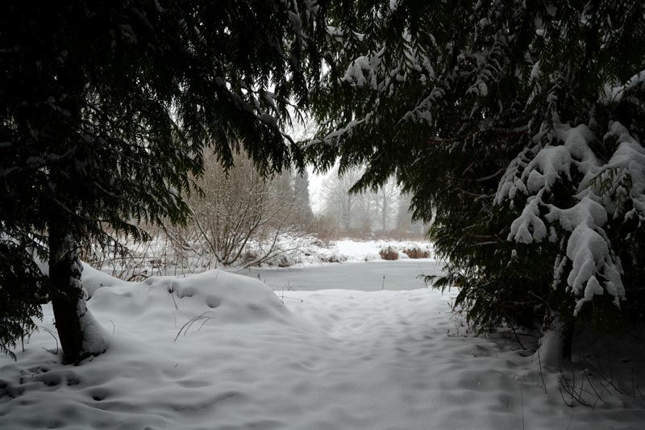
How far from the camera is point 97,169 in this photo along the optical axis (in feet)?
6.49

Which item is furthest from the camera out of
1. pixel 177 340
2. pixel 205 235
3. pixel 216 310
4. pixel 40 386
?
pixel 205 235

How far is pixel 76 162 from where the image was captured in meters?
1.87

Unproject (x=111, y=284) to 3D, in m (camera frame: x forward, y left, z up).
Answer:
(3.81, 2.38, -0.78)

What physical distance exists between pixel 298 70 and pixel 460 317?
4.02 meters

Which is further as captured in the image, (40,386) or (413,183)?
(413,183)

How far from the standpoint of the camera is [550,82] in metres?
2.24

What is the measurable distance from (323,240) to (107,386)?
12.9 metres

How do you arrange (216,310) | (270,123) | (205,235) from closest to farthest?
(270,123), (216,310), (205,235)

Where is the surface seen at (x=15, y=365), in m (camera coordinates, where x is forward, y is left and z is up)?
(2.33, 2.12, -1.04)

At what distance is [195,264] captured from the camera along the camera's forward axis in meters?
9.12

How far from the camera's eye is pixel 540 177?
1.90 meters

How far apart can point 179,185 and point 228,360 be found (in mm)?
1426

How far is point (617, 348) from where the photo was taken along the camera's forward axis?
2.86 metres

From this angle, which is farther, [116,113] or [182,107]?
[116,113]

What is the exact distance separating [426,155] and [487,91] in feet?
2.74

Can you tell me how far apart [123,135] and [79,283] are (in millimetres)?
1100

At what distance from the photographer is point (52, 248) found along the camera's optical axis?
7.29ft

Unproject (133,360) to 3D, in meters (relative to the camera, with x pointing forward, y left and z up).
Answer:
(2.41, 1.35, -1.04)

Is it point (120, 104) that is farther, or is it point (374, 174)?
point (374, 174)

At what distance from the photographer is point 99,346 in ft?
8.02

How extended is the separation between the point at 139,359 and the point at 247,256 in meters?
8.01

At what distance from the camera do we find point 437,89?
2.36 metres
